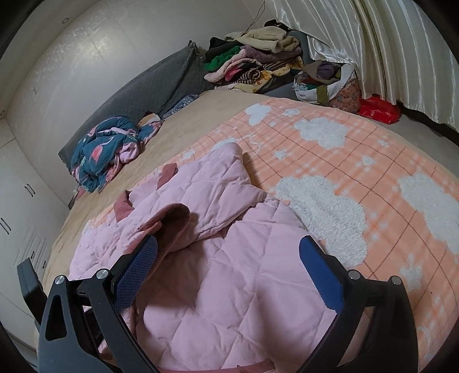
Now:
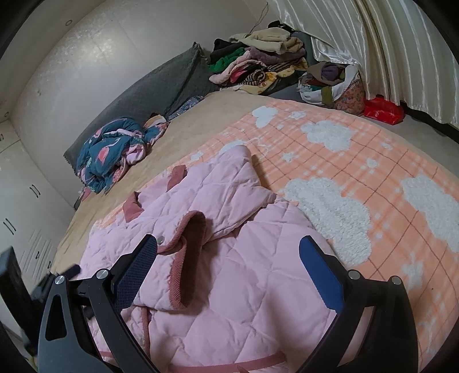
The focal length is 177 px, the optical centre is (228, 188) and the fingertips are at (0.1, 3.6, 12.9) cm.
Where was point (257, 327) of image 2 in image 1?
[244, 333]
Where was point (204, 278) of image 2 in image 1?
[190, 280]
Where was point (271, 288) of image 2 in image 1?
[259, 292]
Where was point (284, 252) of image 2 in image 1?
[273, 254]
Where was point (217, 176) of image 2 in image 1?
[206, 174]
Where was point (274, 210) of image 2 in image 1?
[264, 209]
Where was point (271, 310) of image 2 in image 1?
[260, 315]
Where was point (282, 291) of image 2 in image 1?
[271, 295]
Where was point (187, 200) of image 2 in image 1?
[175, 198]
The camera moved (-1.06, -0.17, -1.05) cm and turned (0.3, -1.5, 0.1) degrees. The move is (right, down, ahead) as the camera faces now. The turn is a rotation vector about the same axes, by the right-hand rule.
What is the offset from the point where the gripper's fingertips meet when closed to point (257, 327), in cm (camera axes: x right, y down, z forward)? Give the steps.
Same point in image 1: (244, 333)
Lens distortion: too large to triangulate
Estimated depth: about 13.6 cm
Right of the camera: about 2.9 cm
Down from the camera: about 14.0 cm
Offset = (right, down, depth) - fingertips = (2.9, 14.0, 13.6) - (0.1, 3.6, 12.9) = (2.8, 10.4, 0.7) cm
Between the fingers? no
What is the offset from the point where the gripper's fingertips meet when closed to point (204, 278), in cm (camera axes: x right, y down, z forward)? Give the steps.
Same point in image 1: (190, 280)
Lens distortion: too large to triangulate
Estimated depth: about 21.3 cm
Right of the camera: about -3.2 cm
Down from the camera: about 12.0 cm
Offset = (right, down, depth) - fingertips = (-3.2, 12.0, 21.3) - (0.1, 3.6, 12.9) = (-3.3, 8.4, 8.4) cm
Between the fingers? no
